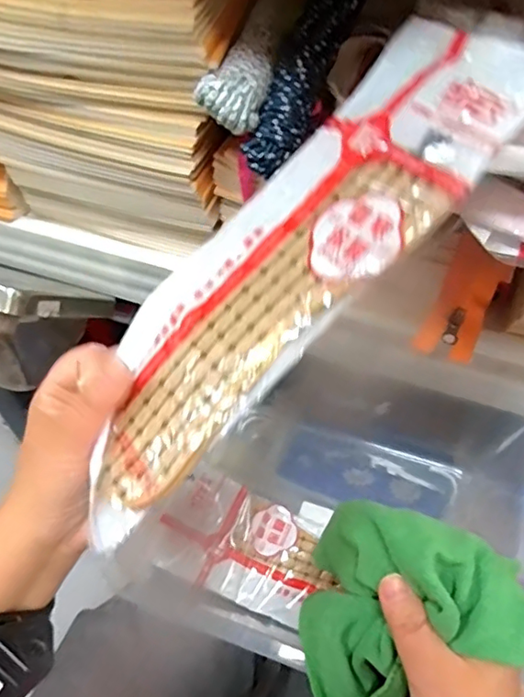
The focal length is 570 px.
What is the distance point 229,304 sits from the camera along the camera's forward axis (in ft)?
0.977

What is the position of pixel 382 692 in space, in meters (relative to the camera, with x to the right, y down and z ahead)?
(0.070, 0.200, 0.316)

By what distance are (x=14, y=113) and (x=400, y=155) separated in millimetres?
315

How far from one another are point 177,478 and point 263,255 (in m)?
0.123

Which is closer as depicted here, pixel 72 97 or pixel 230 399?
pixel 230 399

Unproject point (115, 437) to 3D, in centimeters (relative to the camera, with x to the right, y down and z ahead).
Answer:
(-7.9, 4.8, 29.9)

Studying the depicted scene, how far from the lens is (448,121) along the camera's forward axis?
277 mm

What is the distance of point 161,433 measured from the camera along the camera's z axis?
28.6 cm

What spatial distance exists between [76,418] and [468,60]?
265 mm

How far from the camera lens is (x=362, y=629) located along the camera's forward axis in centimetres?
32.8

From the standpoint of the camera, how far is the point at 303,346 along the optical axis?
273 millimetres

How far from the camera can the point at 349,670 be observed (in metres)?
0.327

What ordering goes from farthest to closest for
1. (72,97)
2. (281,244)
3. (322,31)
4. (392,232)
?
1. (72,97)
2. (322,31)
3. (281,244)
4. (392,232)

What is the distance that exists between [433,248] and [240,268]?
0.143 m

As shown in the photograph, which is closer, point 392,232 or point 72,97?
point 392,232

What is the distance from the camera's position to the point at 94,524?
276mm

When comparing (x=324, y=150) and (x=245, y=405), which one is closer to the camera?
(x=245, y=405)

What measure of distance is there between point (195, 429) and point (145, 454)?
32mm

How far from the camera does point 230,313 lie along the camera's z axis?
29.5 centimetres

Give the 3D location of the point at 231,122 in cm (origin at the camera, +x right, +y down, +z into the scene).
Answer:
(-1.9, -14.0, 36.4)

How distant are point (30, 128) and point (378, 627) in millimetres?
440

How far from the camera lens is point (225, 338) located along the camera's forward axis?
289 mm

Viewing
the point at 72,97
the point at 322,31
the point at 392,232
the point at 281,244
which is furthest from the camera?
the point at 72,97
